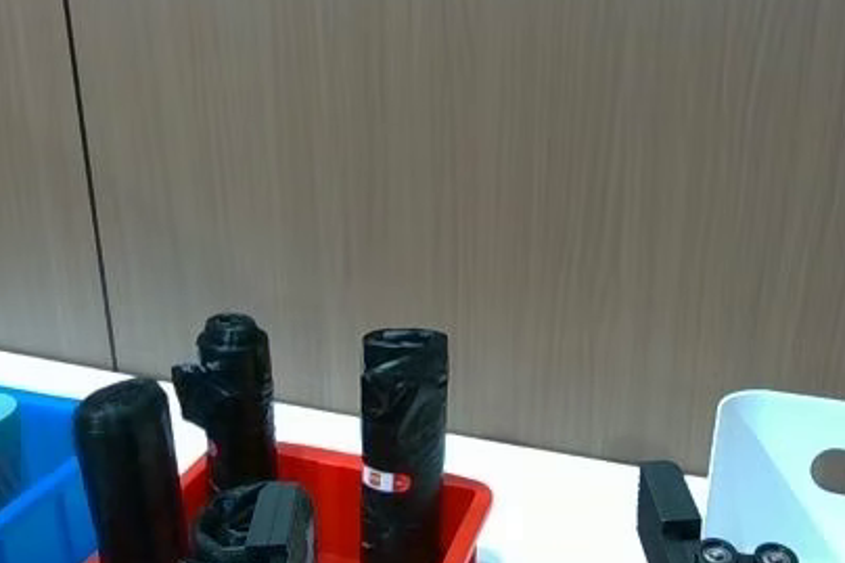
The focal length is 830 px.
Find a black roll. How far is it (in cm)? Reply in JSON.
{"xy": [402, 384], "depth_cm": 41.6}
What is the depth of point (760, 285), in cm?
54.5
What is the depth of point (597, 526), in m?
0.544
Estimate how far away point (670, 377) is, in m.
0.583
